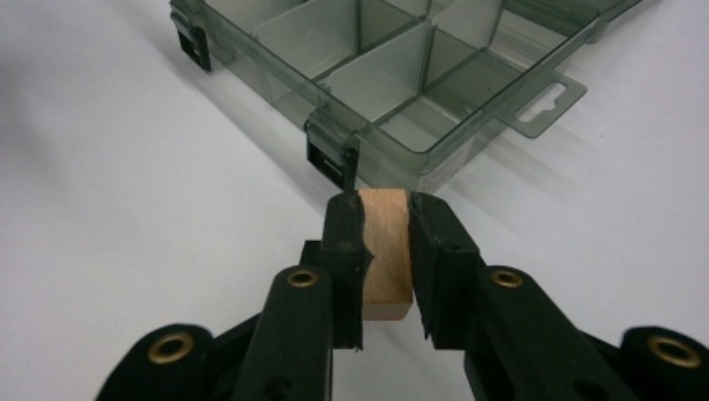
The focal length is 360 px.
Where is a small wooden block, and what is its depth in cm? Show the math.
Location: (387, 299)
Opposite edges: (384, 189), (388, 319)
Size in the image = √((388 - 384)² + (319 - 189)²) = 130 px
Actual size ≈ 3.4 cm
Distance = focal length × actual size / size in the image = 360 × 3.4 / 130 = 9.4 cm
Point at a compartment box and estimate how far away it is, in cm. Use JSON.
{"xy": [402, 77], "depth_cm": 17.3}
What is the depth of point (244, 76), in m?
0.193
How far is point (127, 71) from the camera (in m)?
0.212
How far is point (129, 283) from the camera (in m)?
0.139
